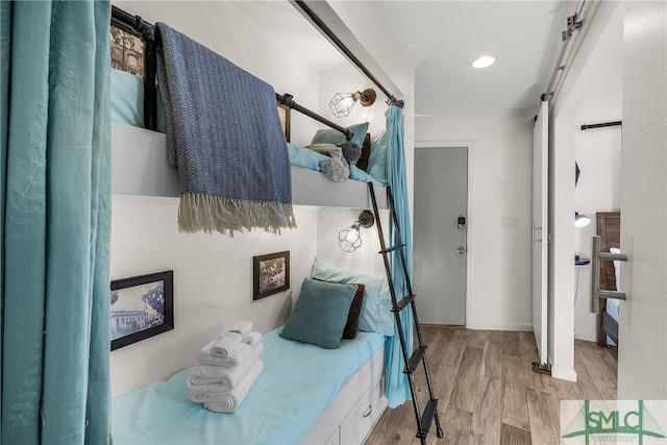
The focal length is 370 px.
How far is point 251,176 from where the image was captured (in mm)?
1172

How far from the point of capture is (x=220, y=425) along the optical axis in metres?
1.38

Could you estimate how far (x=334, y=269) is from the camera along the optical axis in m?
2.81

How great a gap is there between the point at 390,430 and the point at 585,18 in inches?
102

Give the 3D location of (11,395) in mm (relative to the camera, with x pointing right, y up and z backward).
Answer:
(-432, -232, -493)

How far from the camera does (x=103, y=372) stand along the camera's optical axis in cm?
61

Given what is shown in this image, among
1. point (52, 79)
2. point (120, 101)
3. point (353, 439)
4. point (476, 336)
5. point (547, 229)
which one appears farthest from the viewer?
point (476, 336)

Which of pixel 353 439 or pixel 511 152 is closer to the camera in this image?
pixel 353 439

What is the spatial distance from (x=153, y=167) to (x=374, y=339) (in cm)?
184

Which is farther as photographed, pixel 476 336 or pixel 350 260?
pixel 476 336

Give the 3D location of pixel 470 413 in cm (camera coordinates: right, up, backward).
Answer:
(92, -127, -245)

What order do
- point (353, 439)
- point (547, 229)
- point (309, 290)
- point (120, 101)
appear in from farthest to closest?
point (547, 229)
point (309, 290)
point (353, 439)
point (120, 101)

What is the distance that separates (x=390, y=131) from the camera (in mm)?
2402

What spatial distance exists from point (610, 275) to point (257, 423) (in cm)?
364

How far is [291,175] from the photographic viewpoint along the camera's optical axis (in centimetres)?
143

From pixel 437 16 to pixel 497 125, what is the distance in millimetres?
2382

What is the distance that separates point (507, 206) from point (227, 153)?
3941 millimetres

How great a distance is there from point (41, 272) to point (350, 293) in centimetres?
199

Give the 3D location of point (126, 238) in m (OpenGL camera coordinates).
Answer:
(-0.93, -0.07, -1.65)

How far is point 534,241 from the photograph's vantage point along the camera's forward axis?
3.74 meters

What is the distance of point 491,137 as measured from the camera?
4.29 m

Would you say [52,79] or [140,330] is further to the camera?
[140,330]

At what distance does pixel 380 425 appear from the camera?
7.61 feet
